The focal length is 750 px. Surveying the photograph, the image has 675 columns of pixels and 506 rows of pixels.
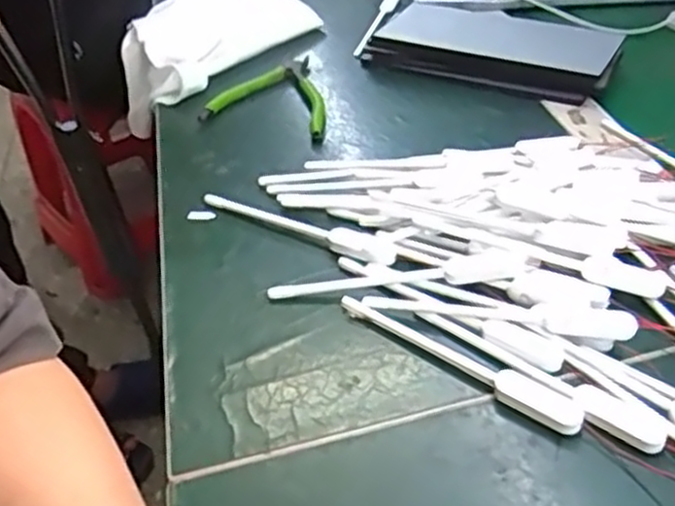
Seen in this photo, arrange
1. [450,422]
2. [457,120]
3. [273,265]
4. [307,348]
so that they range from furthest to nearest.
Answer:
[457,120], [273,265], [307,348], [450,422]

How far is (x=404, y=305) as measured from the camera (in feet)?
1.365

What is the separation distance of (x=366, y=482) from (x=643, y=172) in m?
0.266

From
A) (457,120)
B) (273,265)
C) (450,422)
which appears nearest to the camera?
(450,422)

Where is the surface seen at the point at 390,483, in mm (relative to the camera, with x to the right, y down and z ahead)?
(25, 103, 344)

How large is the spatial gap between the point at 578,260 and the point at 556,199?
0.045 metres

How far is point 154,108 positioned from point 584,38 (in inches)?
13.94

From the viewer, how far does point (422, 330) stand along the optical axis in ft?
1.323

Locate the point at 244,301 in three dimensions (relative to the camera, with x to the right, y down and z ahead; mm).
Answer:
(-52, 27, 439)

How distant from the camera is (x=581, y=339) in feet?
1.230

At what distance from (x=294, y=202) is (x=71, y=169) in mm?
700

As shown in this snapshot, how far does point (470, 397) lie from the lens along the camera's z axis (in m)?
0.369

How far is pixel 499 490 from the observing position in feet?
1.094

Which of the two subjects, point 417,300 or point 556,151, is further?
point 556,151

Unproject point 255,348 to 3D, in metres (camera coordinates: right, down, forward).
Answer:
(-0.042, 0.050, 0.413)

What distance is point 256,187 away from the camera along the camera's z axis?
524mm

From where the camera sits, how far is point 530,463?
0.342 metres

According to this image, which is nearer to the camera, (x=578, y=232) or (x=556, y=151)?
(x=578, y=232)

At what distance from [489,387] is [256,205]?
211 millimetres

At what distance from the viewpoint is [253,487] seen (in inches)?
13.99

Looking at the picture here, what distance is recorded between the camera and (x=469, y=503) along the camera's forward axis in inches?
13.06

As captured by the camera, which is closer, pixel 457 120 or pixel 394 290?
pixel 394 290

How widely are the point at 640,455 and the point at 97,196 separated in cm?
95.2
